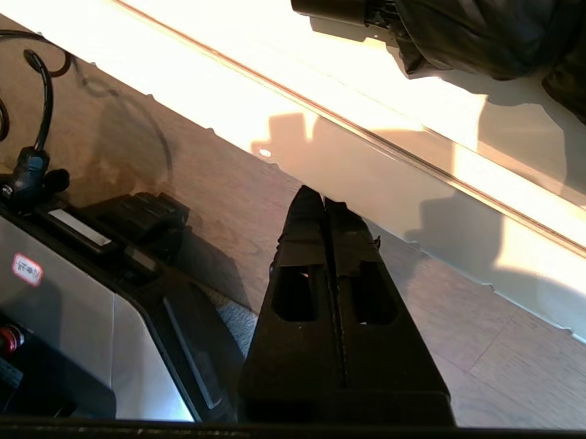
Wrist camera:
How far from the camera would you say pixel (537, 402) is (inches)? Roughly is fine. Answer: 21 in
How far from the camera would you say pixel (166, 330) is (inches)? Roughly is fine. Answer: 14 in
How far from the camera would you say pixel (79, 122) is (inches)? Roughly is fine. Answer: 24 in
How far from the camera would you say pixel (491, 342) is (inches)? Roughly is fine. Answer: 21 in
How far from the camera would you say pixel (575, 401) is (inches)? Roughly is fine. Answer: 20 in
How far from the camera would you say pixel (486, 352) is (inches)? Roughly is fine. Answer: 21 in
